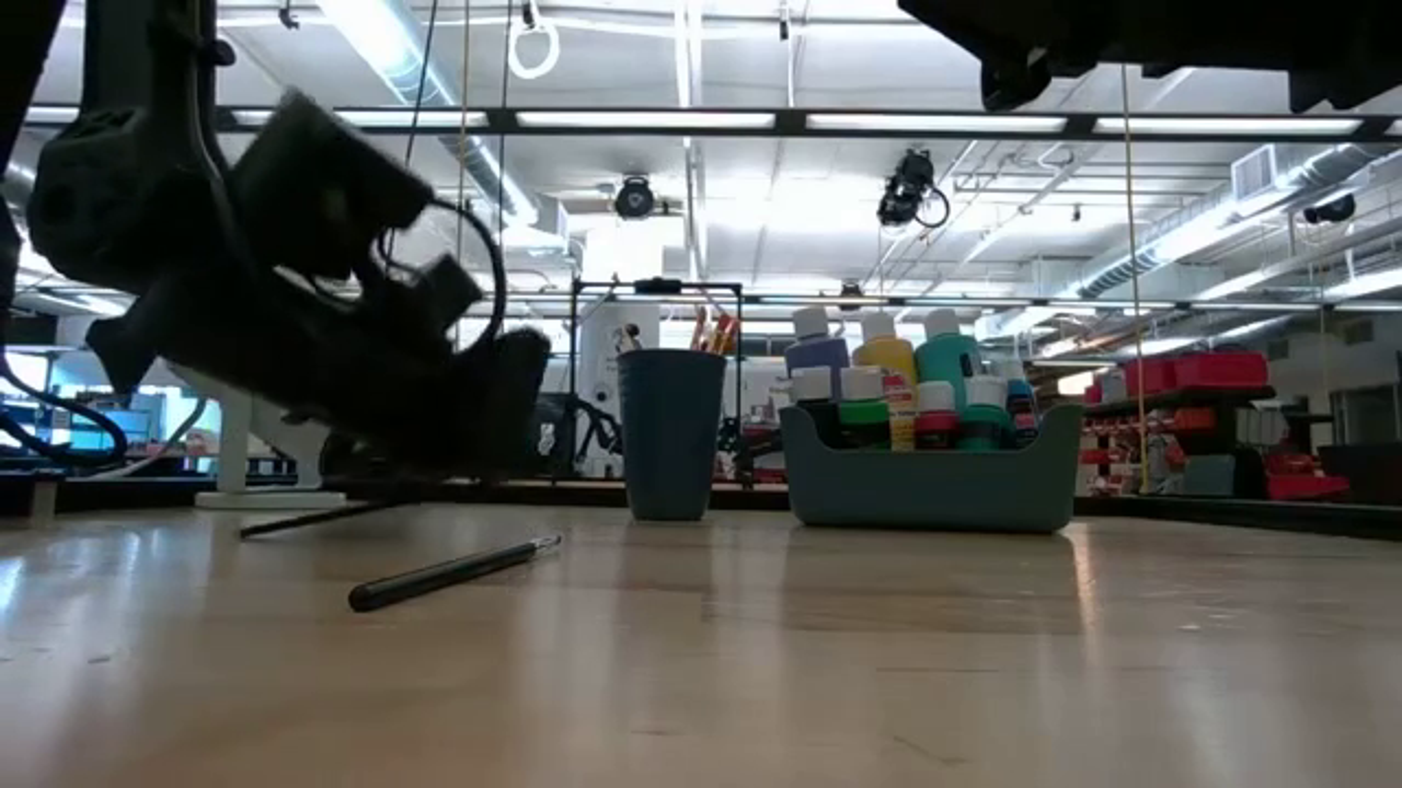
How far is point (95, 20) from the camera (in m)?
0.337
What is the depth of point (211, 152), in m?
0.355
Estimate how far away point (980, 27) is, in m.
0.363
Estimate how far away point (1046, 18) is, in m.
0.324
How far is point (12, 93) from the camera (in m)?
0.383
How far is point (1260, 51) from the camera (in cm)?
34.2
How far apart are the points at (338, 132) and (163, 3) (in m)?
0.142
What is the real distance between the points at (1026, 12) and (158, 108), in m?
0.403
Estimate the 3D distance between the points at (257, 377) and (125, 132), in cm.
12.1
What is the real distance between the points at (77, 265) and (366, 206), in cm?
13.2
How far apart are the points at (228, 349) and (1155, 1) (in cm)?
40.4
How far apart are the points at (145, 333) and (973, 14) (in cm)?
39.0
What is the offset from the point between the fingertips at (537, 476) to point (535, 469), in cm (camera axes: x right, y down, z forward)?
0.0, -0.5, -0.8
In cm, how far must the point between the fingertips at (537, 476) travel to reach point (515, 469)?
2.6
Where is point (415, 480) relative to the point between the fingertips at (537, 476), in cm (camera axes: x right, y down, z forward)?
-5.7, -0.3, -4.7
